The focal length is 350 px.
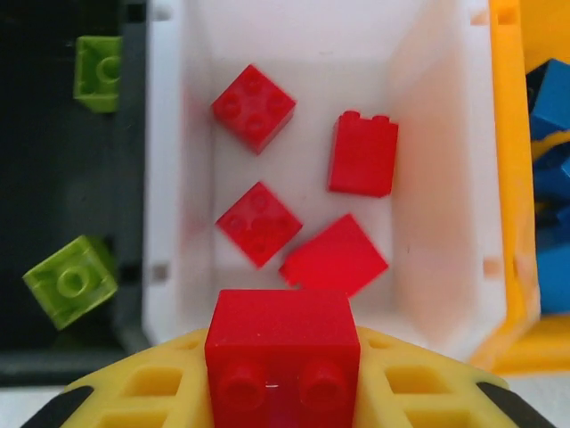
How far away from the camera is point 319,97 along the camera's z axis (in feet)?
0.646

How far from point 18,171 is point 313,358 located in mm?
199

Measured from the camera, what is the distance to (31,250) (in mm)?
186

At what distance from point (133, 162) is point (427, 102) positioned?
4.81 inches

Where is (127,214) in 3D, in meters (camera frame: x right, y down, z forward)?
(-0.050, 0.000, 0.115)

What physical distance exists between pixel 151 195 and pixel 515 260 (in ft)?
0.405

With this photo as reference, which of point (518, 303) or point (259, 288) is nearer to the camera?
point (518, 303)

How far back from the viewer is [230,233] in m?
0.170

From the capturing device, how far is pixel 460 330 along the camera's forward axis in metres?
0.128

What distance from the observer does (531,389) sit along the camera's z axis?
193mm

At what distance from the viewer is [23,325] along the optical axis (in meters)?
0.184

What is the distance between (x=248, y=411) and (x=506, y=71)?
0.441 ft

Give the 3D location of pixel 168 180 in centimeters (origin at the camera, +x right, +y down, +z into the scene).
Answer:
(-3.7, -1.2, 11.6)

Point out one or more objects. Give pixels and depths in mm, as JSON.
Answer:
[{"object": "white bin", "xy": [174, 178], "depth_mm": 116}, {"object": "red brick", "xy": [283, 332], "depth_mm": 70}]

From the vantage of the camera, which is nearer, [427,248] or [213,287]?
[427,248]

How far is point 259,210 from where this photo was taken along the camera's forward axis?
0.171m

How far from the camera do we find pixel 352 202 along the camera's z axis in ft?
0.640

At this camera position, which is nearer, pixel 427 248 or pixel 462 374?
pixel 462 374
